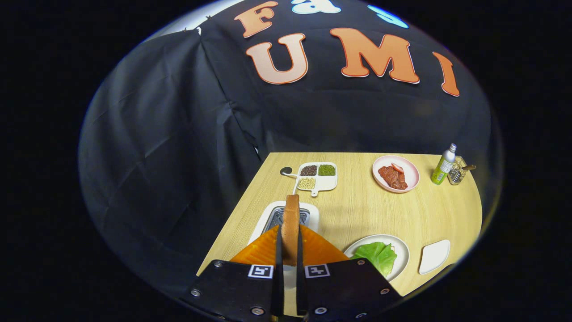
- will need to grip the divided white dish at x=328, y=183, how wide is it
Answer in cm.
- approximately 14.8 cm
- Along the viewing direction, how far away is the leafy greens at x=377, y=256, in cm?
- approximately 25.0 cm
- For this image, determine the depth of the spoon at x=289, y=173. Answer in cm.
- approximately 61.3 cm
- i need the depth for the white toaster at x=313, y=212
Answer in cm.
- approximately 26.3 cm
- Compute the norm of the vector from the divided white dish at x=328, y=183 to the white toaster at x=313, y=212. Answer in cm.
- approximately 26.5 cm
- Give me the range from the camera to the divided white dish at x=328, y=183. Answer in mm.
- approximately 508 mm
